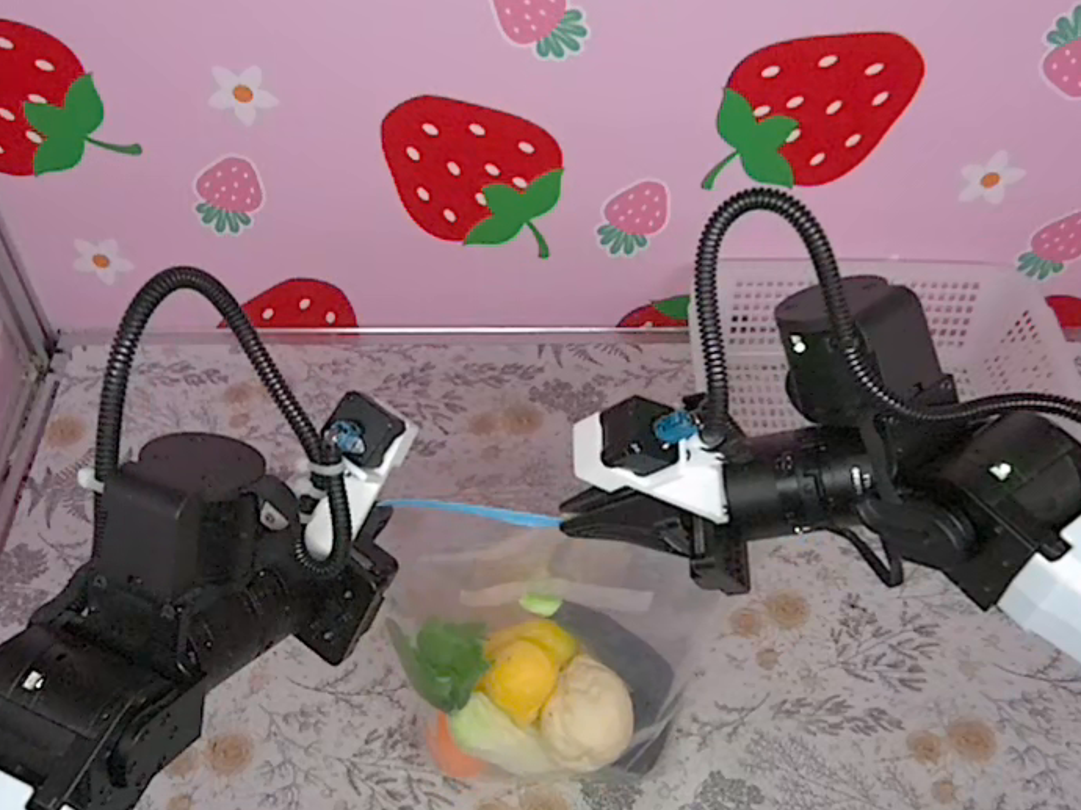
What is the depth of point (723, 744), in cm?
94.7
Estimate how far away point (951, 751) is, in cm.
94.3
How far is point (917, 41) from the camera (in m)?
1.026
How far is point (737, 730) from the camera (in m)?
0.956
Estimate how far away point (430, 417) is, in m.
1.180
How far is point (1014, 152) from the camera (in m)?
1.109
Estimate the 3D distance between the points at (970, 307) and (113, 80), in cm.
86.9
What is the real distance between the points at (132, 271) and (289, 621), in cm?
73.8
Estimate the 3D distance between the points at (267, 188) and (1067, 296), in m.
0.853
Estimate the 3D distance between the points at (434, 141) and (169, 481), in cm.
66.7
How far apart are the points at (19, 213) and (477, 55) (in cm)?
49.7
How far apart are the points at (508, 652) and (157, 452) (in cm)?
38.1
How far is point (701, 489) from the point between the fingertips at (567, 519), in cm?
9.6
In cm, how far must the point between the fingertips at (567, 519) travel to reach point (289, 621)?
17.7
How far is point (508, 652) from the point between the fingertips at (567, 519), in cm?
19.5
